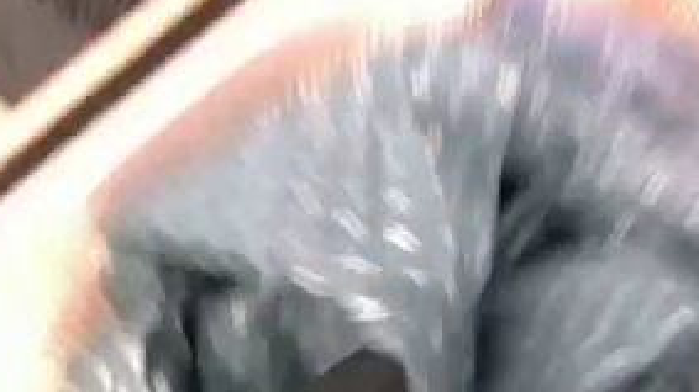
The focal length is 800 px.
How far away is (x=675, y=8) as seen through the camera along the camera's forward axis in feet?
1.285

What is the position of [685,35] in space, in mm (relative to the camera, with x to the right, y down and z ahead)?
(170, -82, 387)

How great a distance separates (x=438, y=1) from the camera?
0.405m

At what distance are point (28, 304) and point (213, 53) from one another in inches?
5.63

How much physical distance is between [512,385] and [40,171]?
246 mm

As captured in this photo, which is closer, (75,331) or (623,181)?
(623,181)

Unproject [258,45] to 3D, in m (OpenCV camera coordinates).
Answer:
(-0.042, -0.073, 0.406)

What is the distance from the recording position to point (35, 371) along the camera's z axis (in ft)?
1.231

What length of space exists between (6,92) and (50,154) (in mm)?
46

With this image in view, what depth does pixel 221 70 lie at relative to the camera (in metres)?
0.405

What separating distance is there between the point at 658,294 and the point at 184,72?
24.9 centimetres

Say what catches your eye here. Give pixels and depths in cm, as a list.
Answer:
- blue-grey patterned cloth (606, 203): 29.0 cm

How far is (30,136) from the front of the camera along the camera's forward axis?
40.5cm

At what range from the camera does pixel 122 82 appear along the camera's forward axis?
1.341 ft

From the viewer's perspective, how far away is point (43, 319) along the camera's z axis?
1.251 feet

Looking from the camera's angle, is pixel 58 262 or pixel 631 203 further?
pixel 58 262

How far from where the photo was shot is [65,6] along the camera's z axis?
0.431 meters

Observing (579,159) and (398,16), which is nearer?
(579,159)
